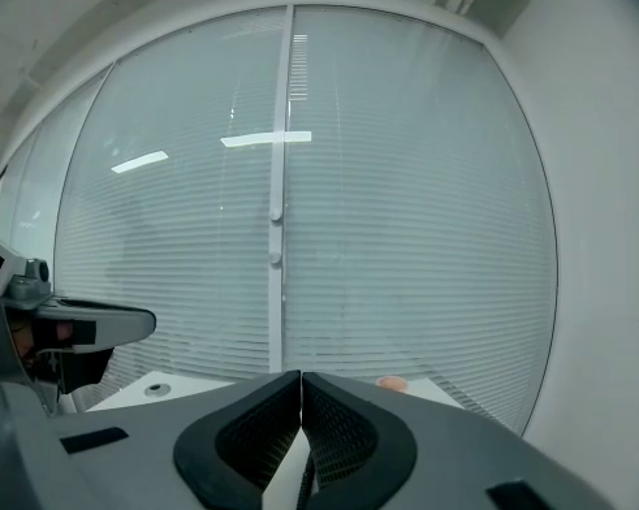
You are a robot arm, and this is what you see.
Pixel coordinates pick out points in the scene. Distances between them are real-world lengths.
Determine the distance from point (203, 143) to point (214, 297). 0.465 metres
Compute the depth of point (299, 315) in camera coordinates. 0.469 metres
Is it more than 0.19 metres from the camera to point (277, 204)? yes
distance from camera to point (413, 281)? 0.480 metres
